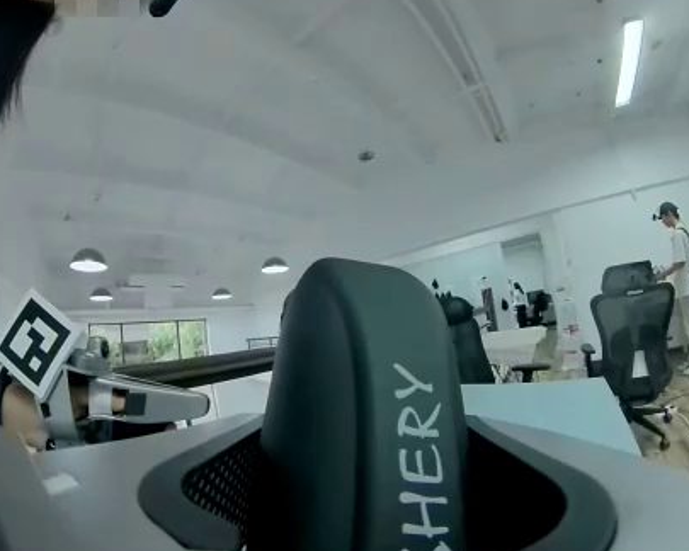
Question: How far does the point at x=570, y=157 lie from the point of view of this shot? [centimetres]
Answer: It's 249 cm away.

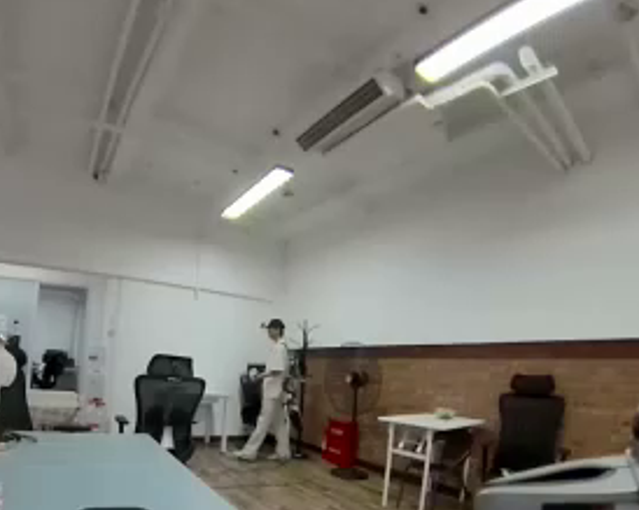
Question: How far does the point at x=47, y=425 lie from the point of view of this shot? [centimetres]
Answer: It's 156 cm away.

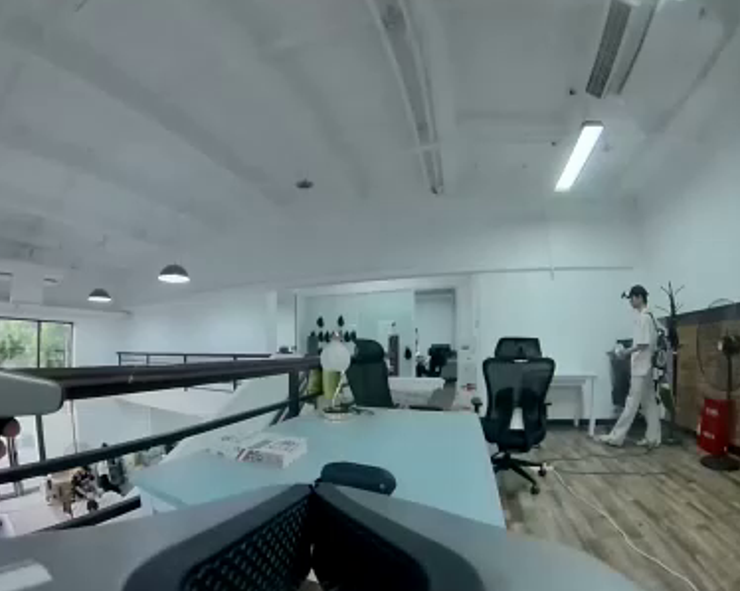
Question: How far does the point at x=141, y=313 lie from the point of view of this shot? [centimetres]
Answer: It's 564 cm away.

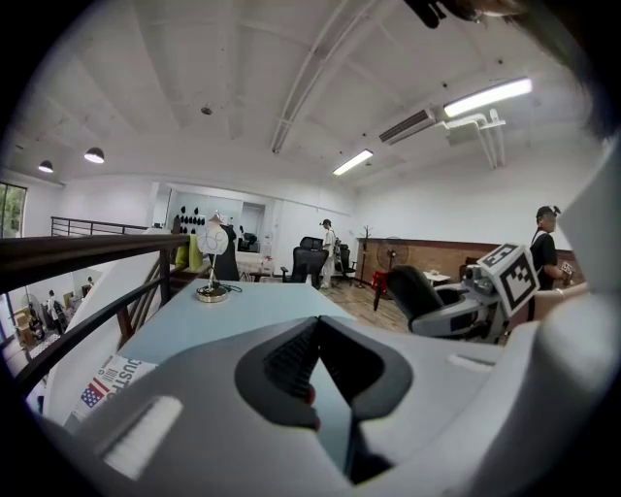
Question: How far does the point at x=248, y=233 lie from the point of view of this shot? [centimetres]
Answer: It's 492 cm away.

